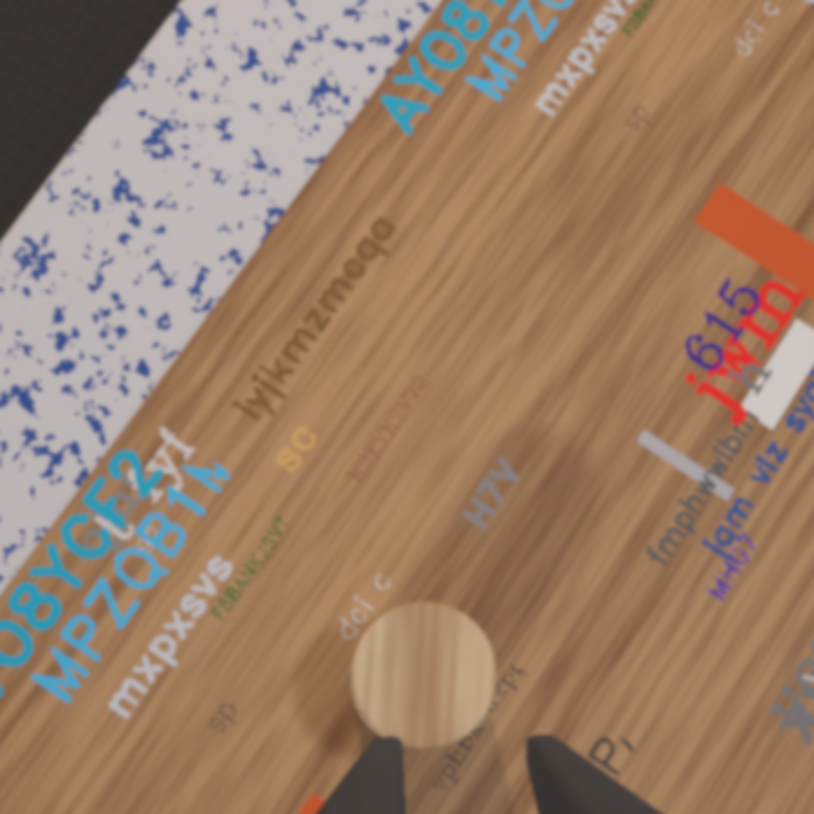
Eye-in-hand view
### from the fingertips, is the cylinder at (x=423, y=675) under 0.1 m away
No.

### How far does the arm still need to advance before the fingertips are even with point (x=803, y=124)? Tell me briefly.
To be level with point (x=803, y=124), the gripper must still advance 26.3 cm.

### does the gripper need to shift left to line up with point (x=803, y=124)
No.

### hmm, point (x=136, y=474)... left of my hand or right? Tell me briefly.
To reach point (x=136, y=474), the hand has to go left.

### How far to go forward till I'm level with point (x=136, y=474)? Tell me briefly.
Along the gripper's pointing direction, point (x=136, y=474) lies ahead of the fingertips by 21.1 cm.

